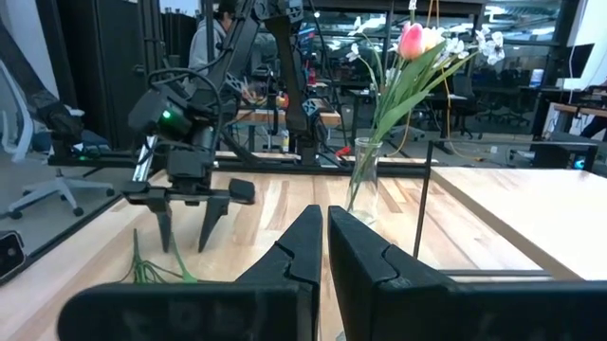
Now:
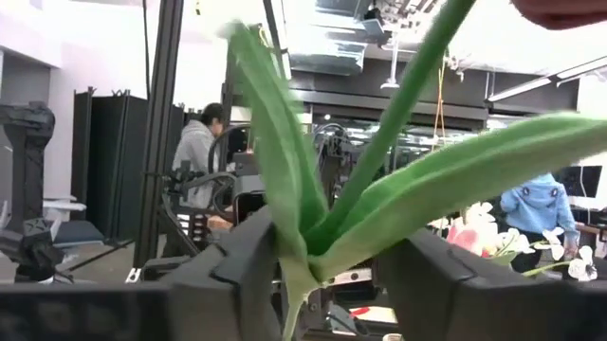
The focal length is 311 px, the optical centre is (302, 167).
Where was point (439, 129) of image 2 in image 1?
[433, 18]
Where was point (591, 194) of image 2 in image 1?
[577, 75]
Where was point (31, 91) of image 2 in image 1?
out of view
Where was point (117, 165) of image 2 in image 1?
[102, 73]
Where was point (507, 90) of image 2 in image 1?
out of view
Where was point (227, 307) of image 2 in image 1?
on the gripper
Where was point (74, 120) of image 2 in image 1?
[43, 27]
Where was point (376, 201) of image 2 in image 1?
moved
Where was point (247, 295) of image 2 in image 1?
on the gripper
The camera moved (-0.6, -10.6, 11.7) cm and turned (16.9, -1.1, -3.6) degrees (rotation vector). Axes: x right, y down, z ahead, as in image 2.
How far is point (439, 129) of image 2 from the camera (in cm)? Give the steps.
Match in image 1: (433, 18)
Lens distortion: small
With the camera's turn undone = (433, 18) rotated by (-16.9, 1.1, 3.6) degrees = (434, 126)
Disparity in x = 434 - 439 = -5 px, too small to triangulate
Depth by eye ≈ 456.7 cm
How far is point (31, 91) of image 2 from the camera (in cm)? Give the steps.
Match in image 1: out of view, so can't triangulate
Depth by eye ≈ 363.5 cm
